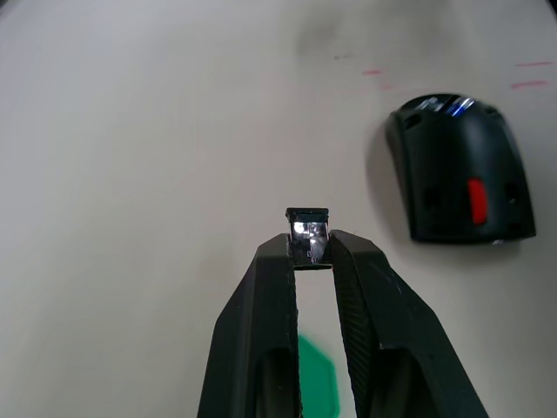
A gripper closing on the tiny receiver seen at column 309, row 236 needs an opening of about 1 cm.
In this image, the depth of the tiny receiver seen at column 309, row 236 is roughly 10 cm.
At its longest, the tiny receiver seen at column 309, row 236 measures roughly 2 cm.
